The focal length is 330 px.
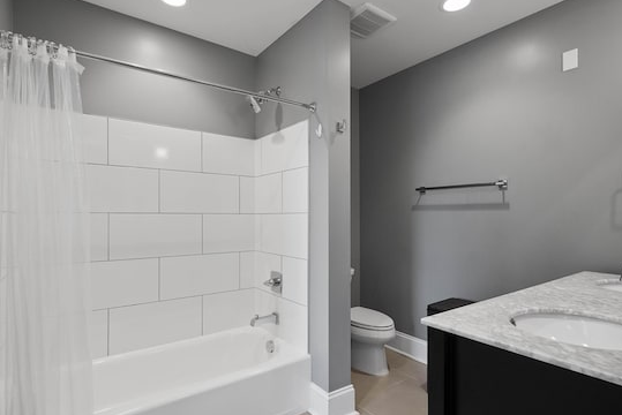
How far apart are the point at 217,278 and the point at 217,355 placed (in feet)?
1.72

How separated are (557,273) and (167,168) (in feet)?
8.35

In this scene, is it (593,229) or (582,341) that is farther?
(593,229)

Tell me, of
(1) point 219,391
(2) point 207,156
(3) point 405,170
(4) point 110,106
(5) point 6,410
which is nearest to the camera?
(5) point 6,410

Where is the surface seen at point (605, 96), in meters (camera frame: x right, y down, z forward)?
(1.62, -0.62, 1.88)

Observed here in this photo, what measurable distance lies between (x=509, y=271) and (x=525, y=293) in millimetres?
1054

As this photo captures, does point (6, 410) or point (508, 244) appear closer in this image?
point (6, 410)

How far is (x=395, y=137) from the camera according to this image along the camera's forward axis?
298 centimetres

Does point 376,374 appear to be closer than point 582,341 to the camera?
No

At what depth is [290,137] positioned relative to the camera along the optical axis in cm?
220

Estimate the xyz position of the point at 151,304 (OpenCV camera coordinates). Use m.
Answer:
(-1.04, 0.63, 2.07)

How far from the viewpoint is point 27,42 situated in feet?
3.93

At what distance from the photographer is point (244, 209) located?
8.17 ft

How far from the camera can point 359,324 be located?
7.96 ft

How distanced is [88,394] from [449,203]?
8.14ft

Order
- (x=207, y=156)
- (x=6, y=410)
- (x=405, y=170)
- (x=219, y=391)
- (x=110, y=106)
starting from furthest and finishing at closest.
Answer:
1. (x=405, y=170)
2. (x=207, y=156)
3. (x=110, y=106)
4. (x=219, y=391)
5. (x=6, y=410)

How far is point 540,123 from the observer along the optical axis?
6.99ft

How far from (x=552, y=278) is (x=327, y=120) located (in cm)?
169

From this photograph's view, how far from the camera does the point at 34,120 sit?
1179 millimetres

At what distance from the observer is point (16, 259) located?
43.8 inches

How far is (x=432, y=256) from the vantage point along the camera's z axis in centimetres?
270

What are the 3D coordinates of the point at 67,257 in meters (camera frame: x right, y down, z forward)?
(-0.94, 0.19, 1.22)

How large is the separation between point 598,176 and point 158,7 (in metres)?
2.77
